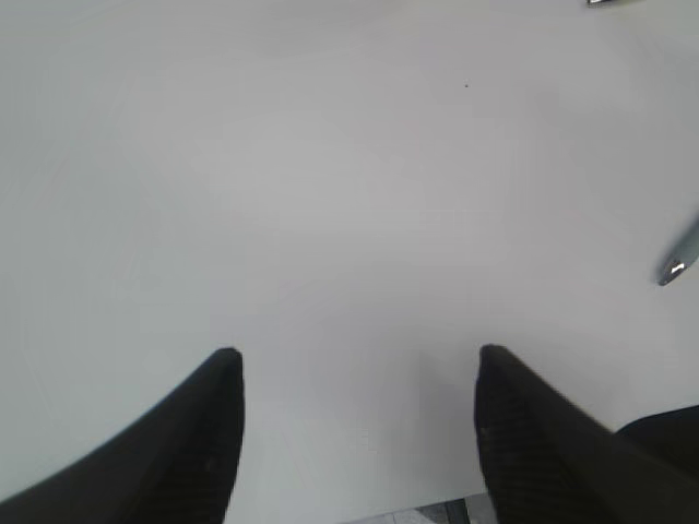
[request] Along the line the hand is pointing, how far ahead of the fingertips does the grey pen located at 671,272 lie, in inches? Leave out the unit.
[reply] 7.3
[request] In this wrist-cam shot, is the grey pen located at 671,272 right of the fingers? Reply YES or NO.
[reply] YES.
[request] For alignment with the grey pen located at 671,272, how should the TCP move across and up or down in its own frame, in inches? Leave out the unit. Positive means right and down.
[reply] 7.1, 2.1
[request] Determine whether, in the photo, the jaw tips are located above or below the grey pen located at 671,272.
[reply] Below.
